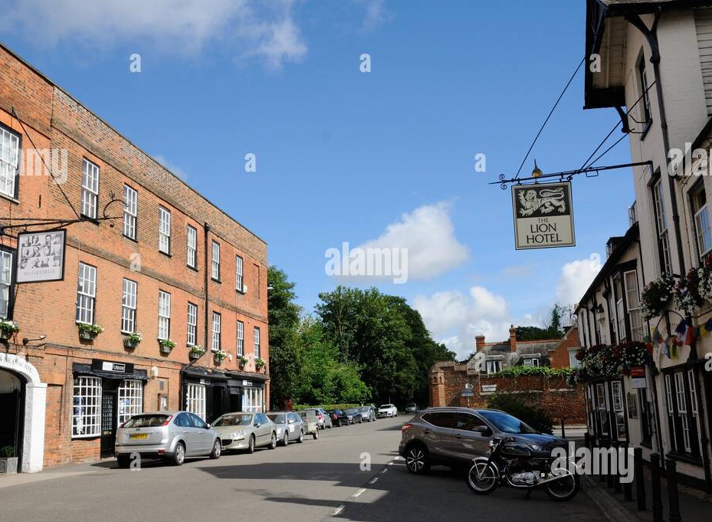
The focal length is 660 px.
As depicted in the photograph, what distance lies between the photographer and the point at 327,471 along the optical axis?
16.3 m

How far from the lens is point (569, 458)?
12.2 metres

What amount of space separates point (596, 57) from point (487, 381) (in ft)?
109

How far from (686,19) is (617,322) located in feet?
31.8

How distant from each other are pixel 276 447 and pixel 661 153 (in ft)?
63.0

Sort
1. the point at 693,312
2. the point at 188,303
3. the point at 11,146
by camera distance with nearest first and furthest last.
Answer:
the point at 693,312 < the point at 11,146 < the point at 188,303

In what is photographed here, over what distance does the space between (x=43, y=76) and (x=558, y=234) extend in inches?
656

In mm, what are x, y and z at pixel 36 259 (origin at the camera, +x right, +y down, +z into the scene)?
(-8087, -21, 16771)

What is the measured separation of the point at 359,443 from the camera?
27358mm

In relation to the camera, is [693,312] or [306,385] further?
[306,385]

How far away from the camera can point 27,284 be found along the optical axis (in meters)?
18.3

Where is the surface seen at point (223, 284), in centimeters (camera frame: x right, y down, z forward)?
(-662, 122, 3288)

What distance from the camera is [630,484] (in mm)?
11846

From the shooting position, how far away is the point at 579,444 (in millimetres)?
21618

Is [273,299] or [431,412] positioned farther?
[273,299]

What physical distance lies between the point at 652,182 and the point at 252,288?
26.1 m

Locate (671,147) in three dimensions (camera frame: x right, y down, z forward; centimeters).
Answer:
(609, -217, 1270)

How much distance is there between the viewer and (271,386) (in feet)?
173

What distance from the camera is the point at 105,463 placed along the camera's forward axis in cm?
1984

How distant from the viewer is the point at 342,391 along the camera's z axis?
70.4 m

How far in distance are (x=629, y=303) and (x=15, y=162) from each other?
58.3 ft

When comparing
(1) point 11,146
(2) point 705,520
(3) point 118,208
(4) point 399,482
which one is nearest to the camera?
(2) point 705,520
